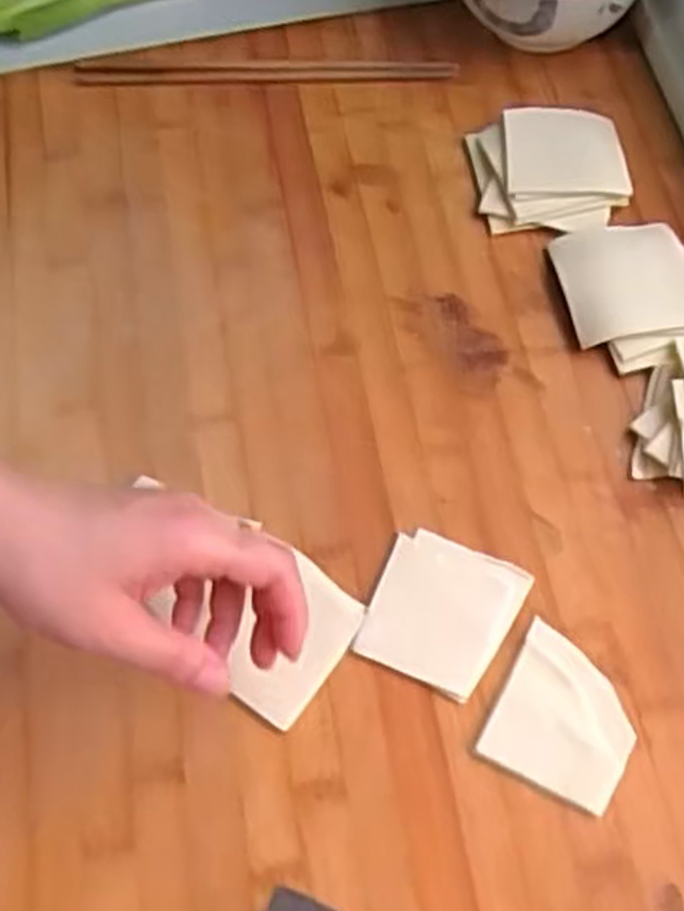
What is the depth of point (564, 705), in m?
0.438
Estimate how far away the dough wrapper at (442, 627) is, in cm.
46.0
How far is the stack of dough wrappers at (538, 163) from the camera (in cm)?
57.4
